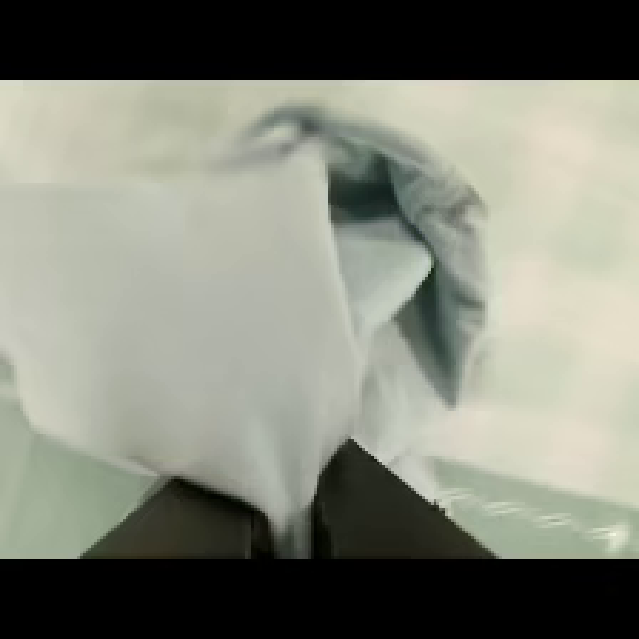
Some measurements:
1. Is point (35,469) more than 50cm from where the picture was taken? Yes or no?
no
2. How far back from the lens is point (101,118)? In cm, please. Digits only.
34.6
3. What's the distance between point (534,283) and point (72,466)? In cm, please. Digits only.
27.9
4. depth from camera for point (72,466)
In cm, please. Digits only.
35.9
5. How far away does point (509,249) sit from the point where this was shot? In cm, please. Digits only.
39.7
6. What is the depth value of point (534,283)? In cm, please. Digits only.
40.3
